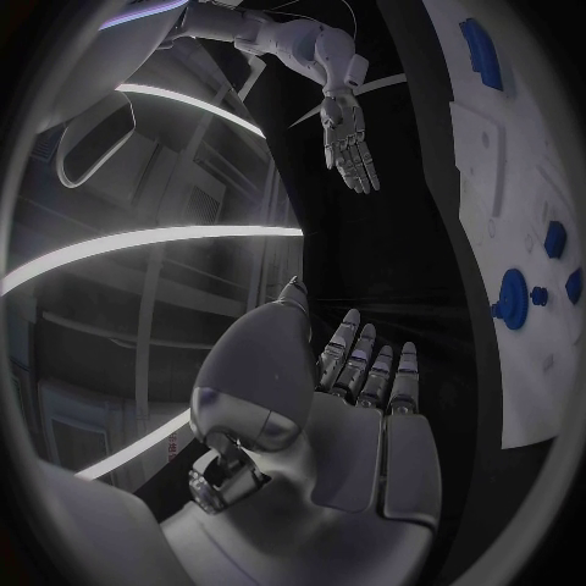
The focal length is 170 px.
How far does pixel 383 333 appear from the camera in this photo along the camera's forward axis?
988 millimetres

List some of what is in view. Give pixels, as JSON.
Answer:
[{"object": "board", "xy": [518, 194]}]
